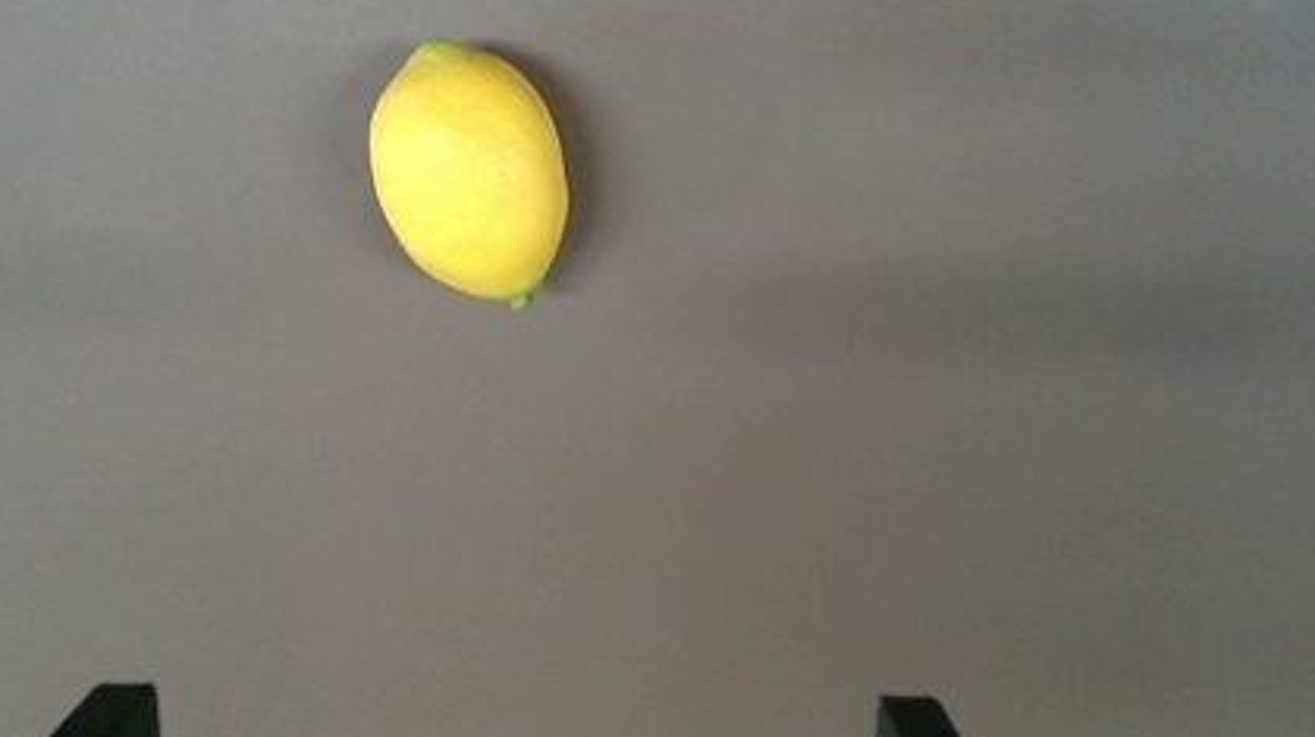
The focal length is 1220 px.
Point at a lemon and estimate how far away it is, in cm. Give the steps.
Location: (466, 139)
Edge pixels: (440, 280), (496, 58)
Apparent size = sqrt((496 - 440)^2 + (280 - 58)^2) = 229 px
Actual size: about 7.6 cm
Depth = focal length * actual size / apparent size = 1220 * 7.6 / 229 = 40.5 cm
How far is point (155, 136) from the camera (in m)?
0.445
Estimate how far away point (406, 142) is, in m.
0.392
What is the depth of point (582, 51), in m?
0.426
